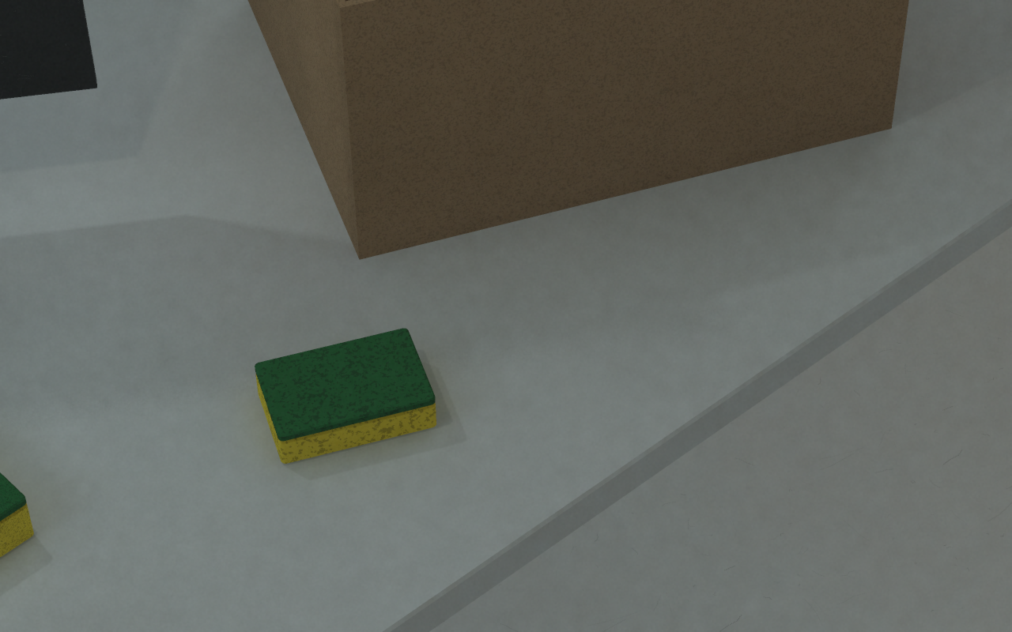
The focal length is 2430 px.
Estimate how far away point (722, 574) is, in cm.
238.8
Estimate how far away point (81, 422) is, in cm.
156.8
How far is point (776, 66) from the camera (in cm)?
167.2
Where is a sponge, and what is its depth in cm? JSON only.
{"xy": [345, 395], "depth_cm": 154.3}
